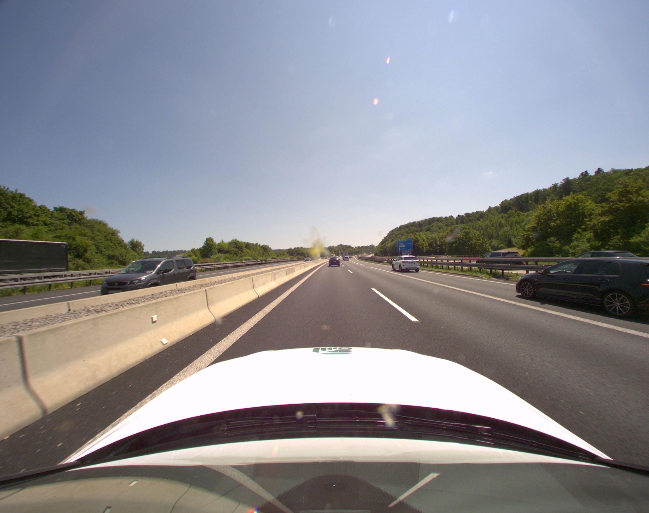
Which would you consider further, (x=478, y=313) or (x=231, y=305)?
(x=231, y=305)

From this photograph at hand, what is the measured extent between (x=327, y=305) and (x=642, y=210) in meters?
36.0

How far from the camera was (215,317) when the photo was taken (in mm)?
5975

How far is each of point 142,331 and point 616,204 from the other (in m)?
40.0

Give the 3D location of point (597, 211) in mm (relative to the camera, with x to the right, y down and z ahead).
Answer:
(31293, -5008, 28352)

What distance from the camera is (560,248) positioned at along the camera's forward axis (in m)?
31.1

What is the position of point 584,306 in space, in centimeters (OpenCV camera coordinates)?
(739, 148, 702)

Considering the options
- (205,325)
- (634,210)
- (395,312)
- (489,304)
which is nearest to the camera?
(205,325)

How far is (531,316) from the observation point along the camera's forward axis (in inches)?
237

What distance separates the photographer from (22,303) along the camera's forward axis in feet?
36.8

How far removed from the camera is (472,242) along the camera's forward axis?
184 ft

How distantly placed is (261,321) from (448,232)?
7385 cm

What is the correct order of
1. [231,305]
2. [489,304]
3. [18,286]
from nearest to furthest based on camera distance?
[231,305] < [489,304] < [18,286]

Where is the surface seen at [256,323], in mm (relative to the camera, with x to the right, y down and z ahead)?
(-1724, 1581, 5740)

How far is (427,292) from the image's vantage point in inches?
401

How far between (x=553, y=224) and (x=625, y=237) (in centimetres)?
919

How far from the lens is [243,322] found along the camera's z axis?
19.0 ft

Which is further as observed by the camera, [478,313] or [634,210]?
[634,210]

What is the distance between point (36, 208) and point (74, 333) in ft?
188

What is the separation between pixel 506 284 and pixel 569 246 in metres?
26.5

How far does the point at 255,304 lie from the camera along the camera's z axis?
26.3ft

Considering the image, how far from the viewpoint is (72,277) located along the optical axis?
17.4m

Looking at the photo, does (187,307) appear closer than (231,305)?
Yes
